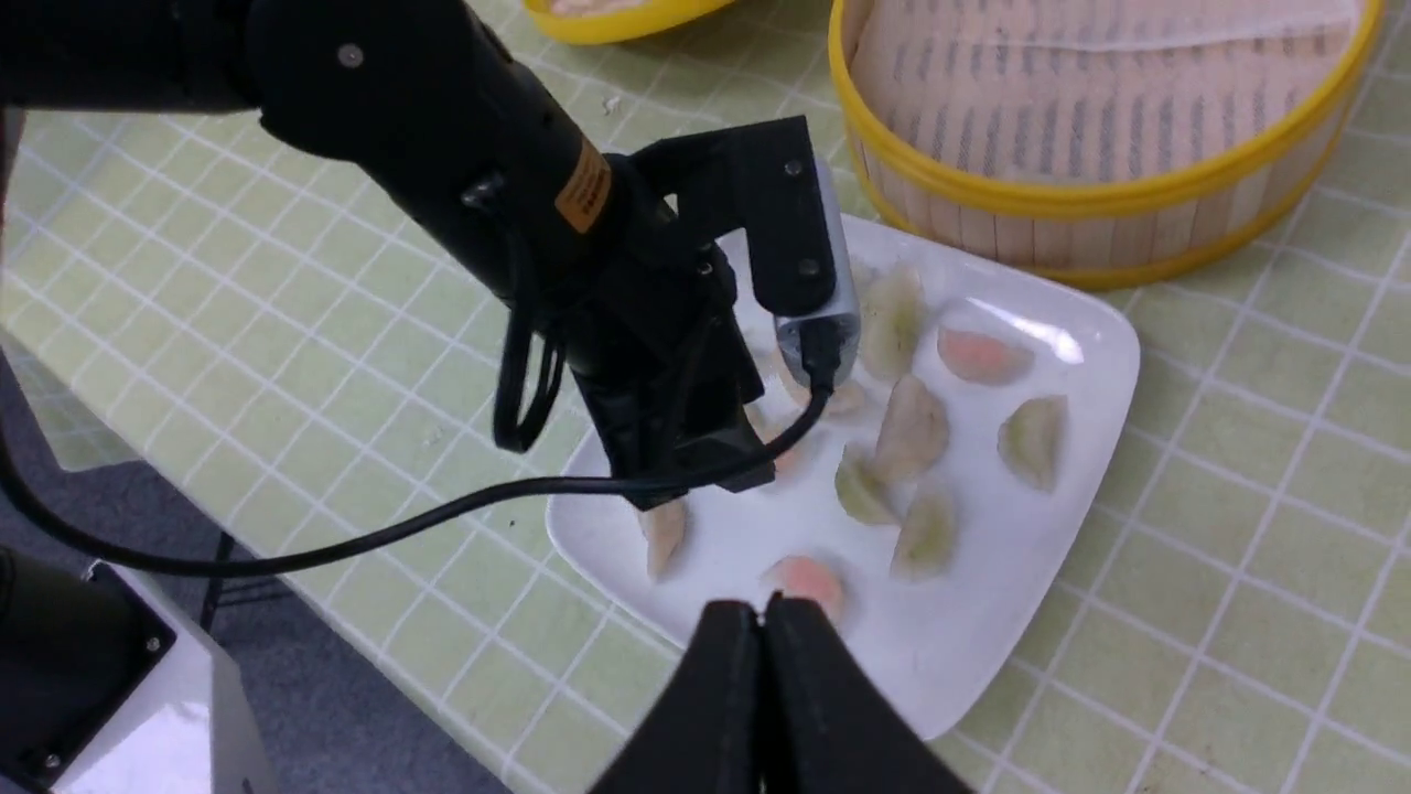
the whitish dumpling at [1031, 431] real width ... 2.8 cm
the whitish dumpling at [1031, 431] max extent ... 4.1 cm
